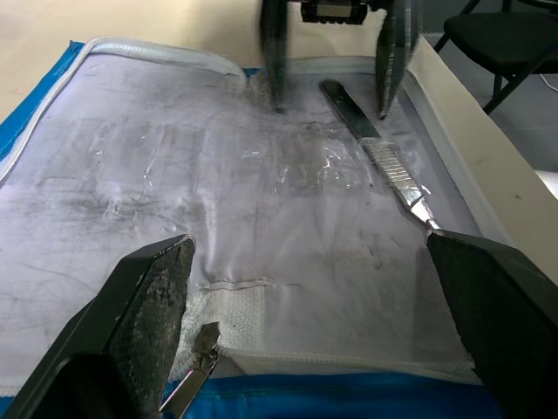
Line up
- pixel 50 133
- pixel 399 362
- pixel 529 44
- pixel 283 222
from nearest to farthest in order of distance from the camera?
pixel 399 362 < pixel 283 222 < pixel 50 133 < pixel 529 44

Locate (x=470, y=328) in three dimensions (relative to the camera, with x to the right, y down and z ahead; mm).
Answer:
(42, 26, 76)

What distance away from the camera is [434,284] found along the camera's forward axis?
0.326 feet

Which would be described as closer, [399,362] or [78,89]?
[399,362]

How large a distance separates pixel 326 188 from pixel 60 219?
9.2 centimetres

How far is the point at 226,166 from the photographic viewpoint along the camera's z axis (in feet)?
0.442

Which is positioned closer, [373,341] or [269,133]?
[373,341]

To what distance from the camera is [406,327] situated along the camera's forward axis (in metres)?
0.091

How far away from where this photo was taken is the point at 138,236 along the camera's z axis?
11.2 centimetres

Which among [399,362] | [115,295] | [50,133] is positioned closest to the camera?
[115,295]

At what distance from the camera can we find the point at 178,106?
16.3cm

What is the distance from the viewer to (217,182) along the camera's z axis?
0.424ft

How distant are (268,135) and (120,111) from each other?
72mm

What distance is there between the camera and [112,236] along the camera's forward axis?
112mm

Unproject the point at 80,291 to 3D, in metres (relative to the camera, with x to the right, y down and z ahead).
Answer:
(-0.057, 0.024, 0.099)

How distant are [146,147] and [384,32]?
11.6 centimetres

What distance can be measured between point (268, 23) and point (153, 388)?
145mm

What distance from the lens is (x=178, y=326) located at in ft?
0.286

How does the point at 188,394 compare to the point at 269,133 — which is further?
the point at 269,133

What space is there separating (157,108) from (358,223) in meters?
0.109

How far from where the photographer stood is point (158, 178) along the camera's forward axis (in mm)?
130

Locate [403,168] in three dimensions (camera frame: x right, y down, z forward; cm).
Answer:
(4.7, -1.6, 13.1)

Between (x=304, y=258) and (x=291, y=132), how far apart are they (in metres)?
0.064
